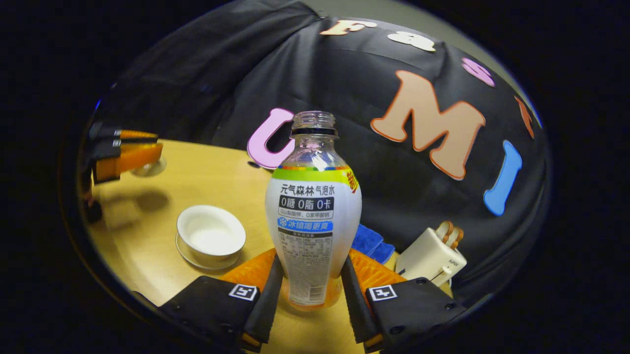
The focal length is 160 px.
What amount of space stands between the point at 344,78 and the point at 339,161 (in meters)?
0.639

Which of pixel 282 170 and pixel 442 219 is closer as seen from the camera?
pixel 282 170

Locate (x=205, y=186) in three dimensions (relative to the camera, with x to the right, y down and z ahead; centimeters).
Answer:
(-28.5, 1.7, 33.9)

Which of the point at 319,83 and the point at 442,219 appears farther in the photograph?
the point at 319,83

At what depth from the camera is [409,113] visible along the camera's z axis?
43.0cm

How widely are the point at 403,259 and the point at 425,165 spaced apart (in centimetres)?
34.3

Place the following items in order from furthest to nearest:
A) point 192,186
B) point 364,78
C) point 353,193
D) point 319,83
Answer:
point 319,83 → point 364,78 → point 192,186 → point 353,193

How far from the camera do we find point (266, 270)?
0.093 metres

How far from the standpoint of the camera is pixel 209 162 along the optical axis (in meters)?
0.474

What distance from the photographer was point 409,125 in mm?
439

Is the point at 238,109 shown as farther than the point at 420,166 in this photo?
Yes

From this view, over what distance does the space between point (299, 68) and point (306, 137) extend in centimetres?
77.3

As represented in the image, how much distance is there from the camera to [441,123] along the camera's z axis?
1.234 feet

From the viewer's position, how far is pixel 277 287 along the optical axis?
0.265 ft

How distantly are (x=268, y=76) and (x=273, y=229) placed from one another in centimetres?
87.0

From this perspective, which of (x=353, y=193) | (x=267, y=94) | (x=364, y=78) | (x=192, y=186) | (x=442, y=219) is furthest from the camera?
(x=267, y=94)

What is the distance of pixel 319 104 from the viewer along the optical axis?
593mm

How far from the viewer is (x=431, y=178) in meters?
0.423

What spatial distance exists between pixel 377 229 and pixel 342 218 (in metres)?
0.532

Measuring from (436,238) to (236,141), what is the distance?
94.2 cm

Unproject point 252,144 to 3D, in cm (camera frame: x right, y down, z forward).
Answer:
(-29.6, -19.6, 68.7)

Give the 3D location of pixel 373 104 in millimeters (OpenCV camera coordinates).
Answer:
(213, -318, 491)

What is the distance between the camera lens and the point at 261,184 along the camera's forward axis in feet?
1.677
